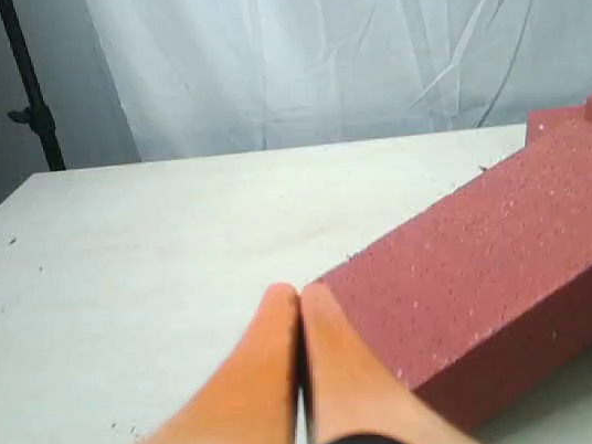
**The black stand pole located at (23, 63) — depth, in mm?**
Roughly 705 millimetres.

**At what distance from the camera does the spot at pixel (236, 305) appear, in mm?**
I'd estimate 445 millimetres.

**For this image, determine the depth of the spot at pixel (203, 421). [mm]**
About 70 millimetres from the camera.

